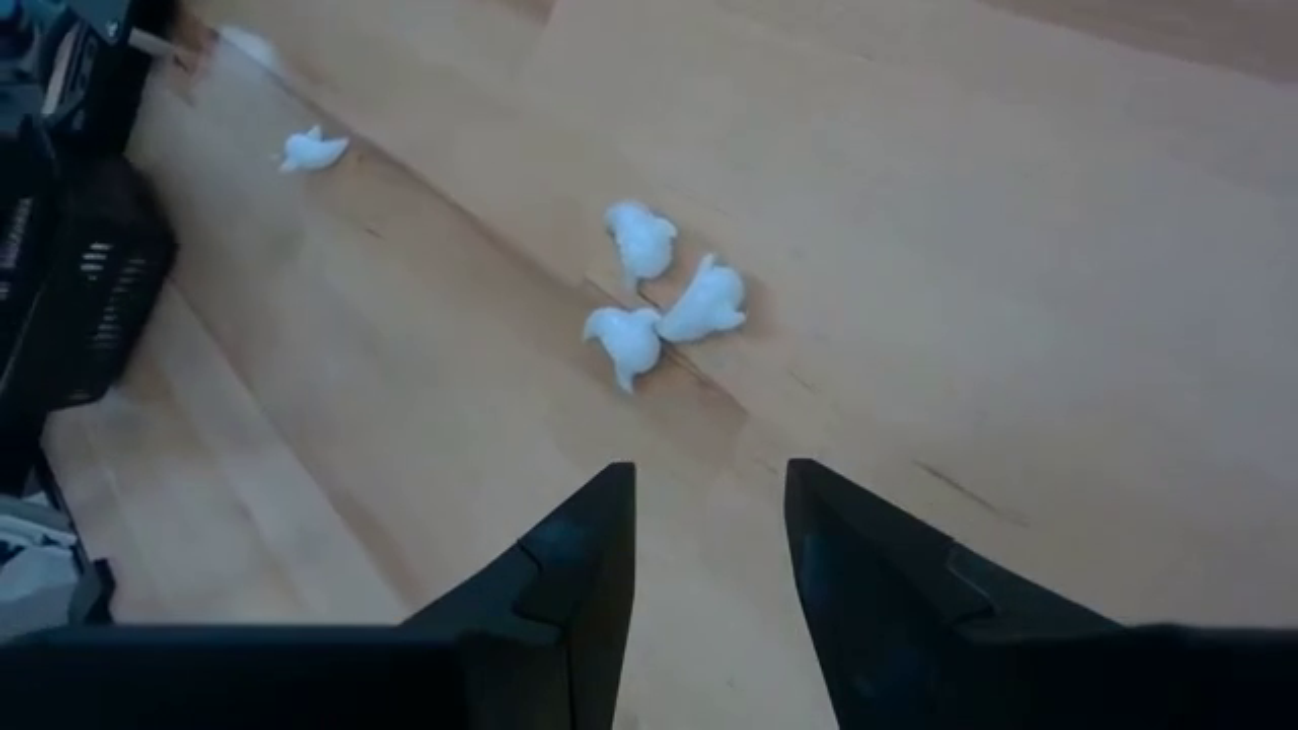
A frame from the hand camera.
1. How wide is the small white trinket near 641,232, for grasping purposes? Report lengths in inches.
0.7 inches.
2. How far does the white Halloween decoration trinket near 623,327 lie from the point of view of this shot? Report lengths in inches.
7.4 inches.
